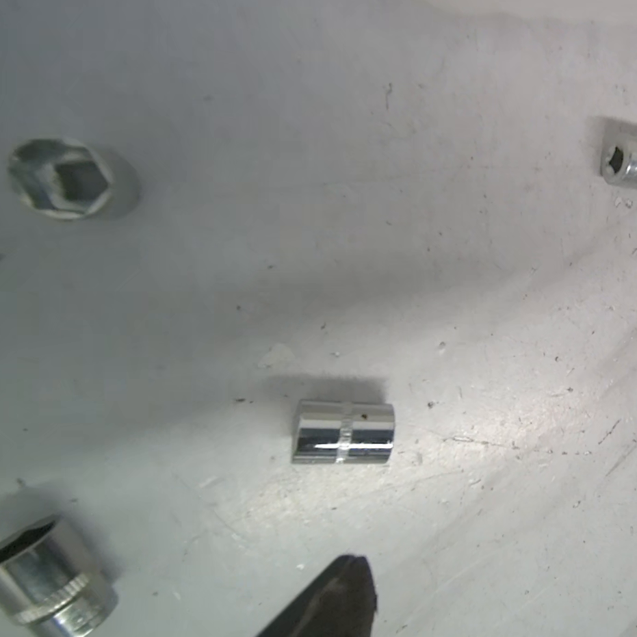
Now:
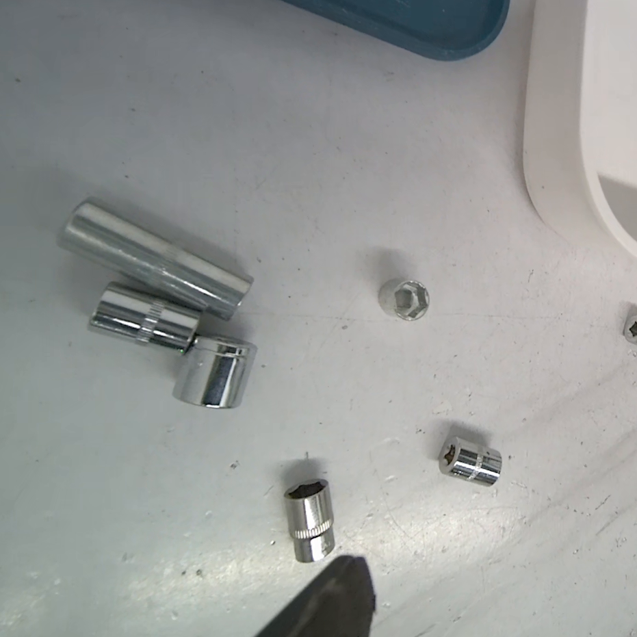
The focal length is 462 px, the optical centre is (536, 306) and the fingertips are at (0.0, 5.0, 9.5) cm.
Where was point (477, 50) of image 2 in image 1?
out of view
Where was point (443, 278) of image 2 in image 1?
[191, 129]
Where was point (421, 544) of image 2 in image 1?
[306, 554]
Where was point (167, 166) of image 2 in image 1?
out of view
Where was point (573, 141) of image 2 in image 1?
out of view
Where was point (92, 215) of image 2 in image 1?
out of view
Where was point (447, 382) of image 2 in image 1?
[269, 315]
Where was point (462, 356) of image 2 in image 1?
[285, 266]
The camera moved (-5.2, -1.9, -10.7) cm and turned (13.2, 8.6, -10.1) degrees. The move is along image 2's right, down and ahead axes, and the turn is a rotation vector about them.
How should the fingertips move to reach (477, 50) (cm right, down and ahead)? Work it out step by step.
Match in image 1: out of view, so can't triangulate
Depth ~ 20.1 cm
Right of the camera ~ -2.6 cm
Down from the camera ~ -10.5 cm
Offset = (right, down, depth) - fingertips = (-2.6, -10.5, 20.1) - (0.0, 5.0, 9.5) = (-2.6, -15.5, 10.6) cm
If I closed now, would that point be between the fingertips? no
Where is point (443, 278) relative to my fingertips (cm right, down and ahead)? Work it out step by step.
Match in image 1: (191, 129)
Lens distortion: small
With the camera's turn undone = (191, 129) rotated by (-13.2, -8.6, 10.1) degrees = (134, 163)
Parallax in x = 134 - 443 = -309 px
Pixels from centre = 134 - 536 = -402 px
Depth = (focal length * move right - pixels from centre * move ahead) / parallax = (462 * (-5.2) - (-402) * (-10.7)) / (-309) = (-2402.4 - 4301.4) / (-309) = -6703.8 / (-309) = 21.7 cm
Right of the camera = (x - centre x) * depth / focal length = (443 - 536) * 21.7 / 462 = -4.4 cm
Down from the camera = (y - centre y) * depth / focal length = (278 - 306) * 21.7 / 462 = -1.3 cm
Offset = (right, down, depth) - fingertips = (-4.4, -1.3, 21.7) - (0.0, 5.0, 9.5) = (-4.4, -6.3, 12.2) cm
If I closed now, would that point be between the fingertips? no
